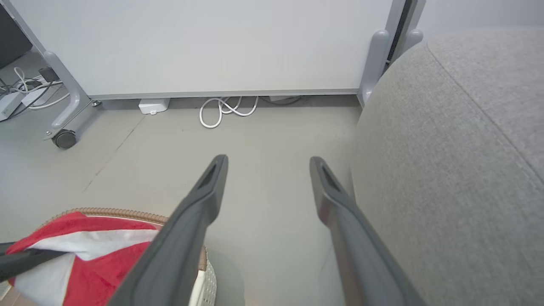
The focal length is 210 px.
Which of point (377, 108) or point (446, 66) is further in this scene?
point (377, 108)

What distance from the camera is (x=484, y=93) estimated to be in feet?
0.51

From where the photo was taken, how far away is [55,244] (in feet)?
0.99

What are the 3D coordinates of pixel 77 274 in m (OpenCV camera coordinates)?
(-0.303, 0.195, 0.311)

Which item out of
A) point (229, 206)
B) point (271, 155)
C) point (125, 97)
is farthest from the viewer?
point (125, 97)

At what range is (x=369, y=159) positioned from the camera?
0.944 feet

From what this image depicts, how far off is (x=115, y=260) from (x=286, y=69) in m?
0.56

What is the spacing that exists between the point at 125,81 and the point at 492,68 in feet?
2.75

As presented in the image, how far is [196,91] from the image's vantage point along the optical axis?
2.197 feet

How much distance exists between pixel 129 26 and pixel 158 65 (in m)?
0.12

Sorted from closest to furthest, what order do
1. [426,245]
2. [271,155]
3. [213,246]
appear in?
[426,245]
[213,246]
[271,155]

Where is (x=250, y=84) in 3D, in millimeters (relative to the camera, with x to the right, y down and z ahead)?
(-60, -205, 634)

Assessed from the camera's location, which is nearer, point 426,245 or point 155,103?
point 426,245

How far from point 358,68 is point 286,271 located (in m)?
0.53

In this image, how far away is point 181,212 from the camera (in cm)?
7.4

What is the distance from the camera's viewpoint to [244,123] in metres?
0.67

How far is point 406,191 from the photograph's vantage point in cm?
19.2

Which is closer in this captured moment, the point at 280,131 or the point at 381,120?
the point at 381,120

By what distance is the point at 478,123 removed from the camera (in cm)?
14.6

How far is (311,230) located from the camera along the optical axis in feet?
1.41

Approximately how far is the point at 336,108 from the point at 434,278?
601mm

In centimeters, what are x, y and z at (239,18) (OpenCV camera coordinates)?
(-7.5, -32.4, 49.9)

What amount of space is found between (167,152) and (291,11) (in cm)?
50.0
